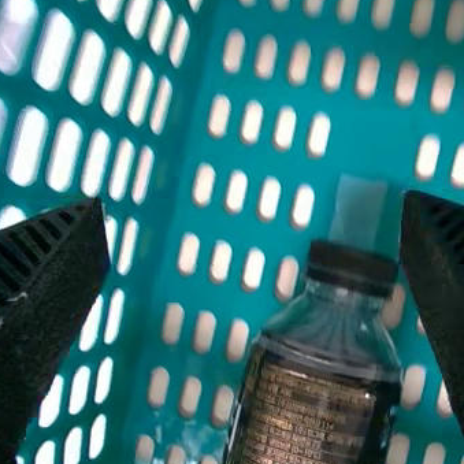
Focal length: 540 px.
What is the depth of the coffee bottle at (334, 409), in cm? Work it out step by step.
Actual size ≈ 6.2 cm
Edges: (243, 389), (391, 423)
Apparent size = √((391 - 243)² + (423 - 389)²) = 152 px
Distance = focal length · actual size / apparent size = 540 · 6.2 / 152 = 22.0 cm
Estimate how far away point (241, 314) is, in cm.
28.7
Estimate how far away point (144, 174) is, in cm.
26.5
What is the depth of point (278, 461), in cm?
21.0
